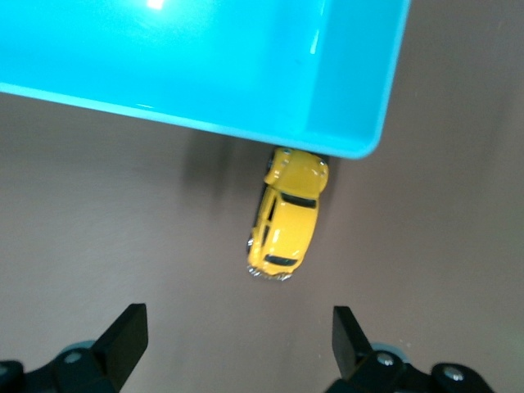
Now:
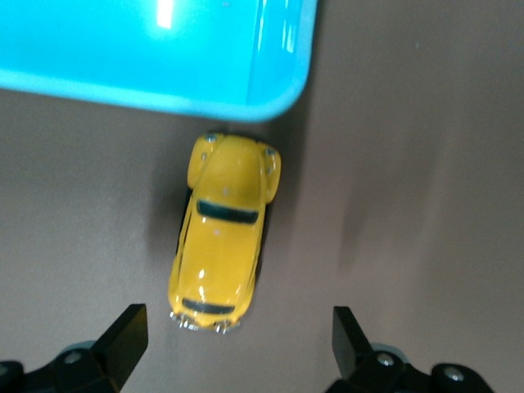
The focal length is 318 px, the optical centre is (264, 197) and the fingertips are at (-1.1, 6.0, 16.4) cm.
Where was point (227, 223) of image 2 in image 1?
[297, 207]
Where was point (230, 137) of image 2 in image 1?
[297, 151]
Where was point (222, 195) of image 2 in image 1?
[295, 188]
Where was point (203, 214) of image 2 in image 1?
[283, 200]
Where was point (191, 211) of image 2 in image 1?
[275, 198]
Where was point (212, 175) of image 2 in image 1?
[289, 176]
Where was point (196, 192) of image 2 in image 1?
[278, 186]
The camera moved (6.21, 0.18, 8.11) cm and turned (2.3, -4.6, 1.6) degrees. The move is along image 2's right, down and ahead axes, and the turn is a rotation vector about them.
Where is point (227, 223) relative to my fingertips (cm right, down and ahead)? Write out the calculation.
Same point in image 1: (297, 207)
Lens distortion: small
With the camera's turn undone = (297, 207) rotated by (-2.3, 4.6, -1.6) degrees = (324, 219)
Shift in x = 324 − 227 = 97 px
Pixels from centre = 324 − 264 = 60 px
Depth = (focal length × move right − pixels from centre × move ahead) / shift = (318 × 6.21 − 60 × 8.11) / 97 = (1974.78 − 486.6) / 97 = 1488.18 / 97 = 15.3 cm
Right of the camera = (x − centre x) × depth / focal length = (227 − 264) × 15.3 / 318 = -1.8 cm
Down from the camera = (y − centre y) × depth / focal length = (223 − 197) × 15.3 / 318 = 1.3 cm
From the fingertips = (right, down, depth) − fingertips = (-1.8, 1.3, 15.3) − (-1.1, 6.0, 16.4) = (-0.7, -4.7, -1.1) cm
If I closed now, would that point be between the fingertips? no
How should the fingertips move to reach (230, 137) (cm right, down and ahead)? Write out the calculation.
Same point in image 1: (297, 151)
Lens distortion: small
With the camera's turn undone = (297, 151) rotated by (-2.3, 4.6, -1.6) degrees = (322, 162)
Shift in x = 322 − 230 = 92 px
Pixels from centre = 322 − 264 = 58 px
Depth = (focal length × move right − pixels from centre × move ahead) / shift = (318 × 6.21 − 58 × 8.11) / 92 = (1974.78 − 470.38) / 92 = 1504.4 / 92 = 16.4 cm
Right of the camera = (x − centre x) × depth / focal length = (230 − 264) × 16.4 / 318 = -1.8 cm
Down from the camera = (y − centre y) × depth / focal length = (137 − 197) × 16.4 / 318 = -3.1 cm
From the fingertips = (right, down, depth) − fingertips = (-1.8, -3.1, 16.4) − (-1.1, 6.0, 16.4) = (-0.7, -9.1, 0.0) cm
If I closed now, would that point be between the fingertips? no
